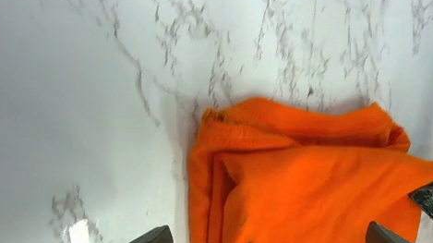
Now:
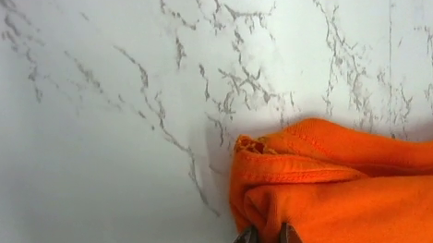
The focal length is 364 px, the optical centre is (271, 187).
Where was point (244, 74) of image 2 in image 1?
[190, 5]
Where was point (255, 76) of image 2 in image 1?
[199, 9]
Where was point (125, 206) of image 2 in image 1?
[77, 100]
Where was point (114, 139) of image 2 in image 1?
[73, 38]
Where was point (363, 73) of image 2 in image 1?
[290, 28]
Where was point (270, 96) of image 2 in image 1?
[210, 30]
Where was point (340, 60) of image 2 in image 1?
[271, 12]
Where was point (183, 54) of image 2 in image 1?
out of view
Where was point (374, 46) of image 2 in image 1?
[301, 7]
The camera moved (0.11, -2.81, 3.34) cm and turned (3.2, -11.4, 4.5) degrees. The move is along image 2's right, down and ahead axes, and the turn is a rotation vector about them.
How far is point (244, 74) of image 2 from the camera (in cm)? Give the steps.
Same point in image 1: (190, 5)
Lens distortion: small
With the camera's turn undone = (190, 5) rotated by (-3.2, 11.4, -4.5) degrees = (252, 38)
Shift in y = 38 - 74 = -36 px
Pixels from centre = 38 - 187 = -149 px
Depth = (focal length * move down - pixels from centre * move ahead) / shift = (364 * (-2.81) - (-149) * 3.34) / (-36) = (-1022.84 - (-497.66)) / (-36) = -525.18 / (-36) = 14.6 cm
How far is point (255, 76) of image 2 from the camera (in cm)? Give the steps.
Same point in image 1: (199, 9)
Lens distortion: small
With the camera's turn undone = (199, 9) rotated by (-3.2, 11.4, -4.5) degrees = (261, 40)
Shift in y = 40 - 76 = -36 px
Pixels from centre = 40 - 187 = -147 px
Depth = (focal length * move down - pixels from centre * move ahead) / shift = (364 * (-2.81) - (-147) * 3.34) / (-36) = (-1022.84 - (-490.98)) / (-36) = -531.86 / (-36) = 14.8 cm
